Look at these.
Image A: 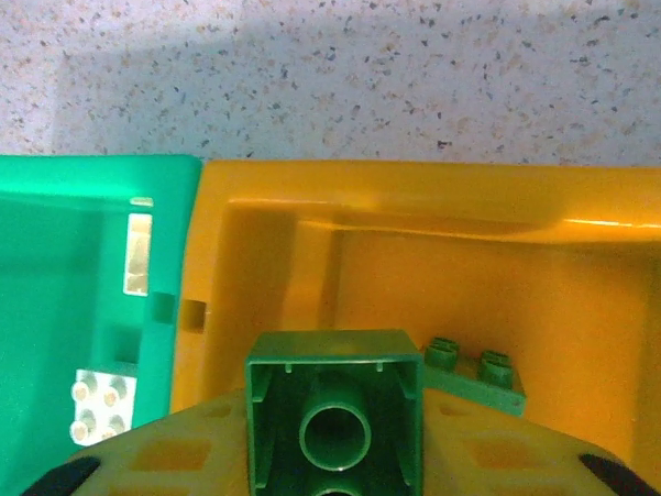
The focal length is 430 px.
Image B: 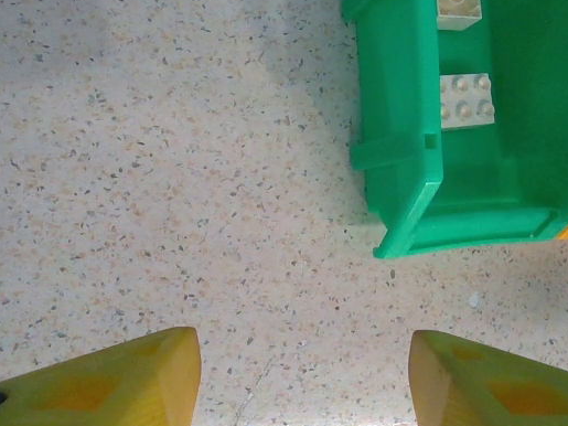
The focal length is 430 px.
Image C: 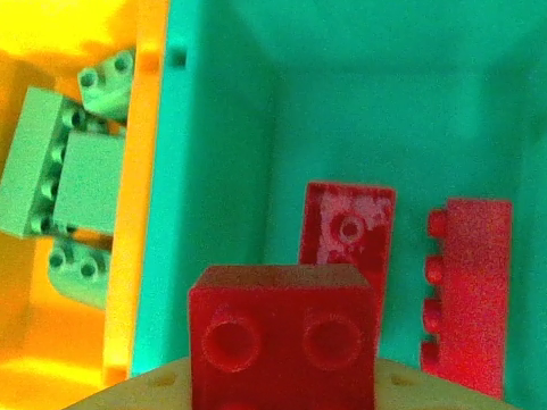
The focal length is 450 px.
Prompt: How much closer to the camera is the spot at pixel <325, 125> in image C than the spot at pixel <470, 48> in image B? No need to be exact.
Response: 10cm

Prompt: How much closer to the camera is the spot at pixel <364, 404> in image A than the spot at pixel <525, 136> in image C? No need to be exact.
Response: 8cm

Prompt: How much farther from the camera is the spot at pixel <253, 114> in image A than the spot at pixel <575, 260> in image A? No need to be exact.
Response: 5cm

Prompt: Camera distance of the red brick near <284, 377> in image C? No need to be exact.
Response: 7cm

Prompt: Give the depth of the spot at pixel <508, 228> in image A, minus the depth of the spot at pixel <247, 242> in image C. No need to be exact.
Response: -8cm

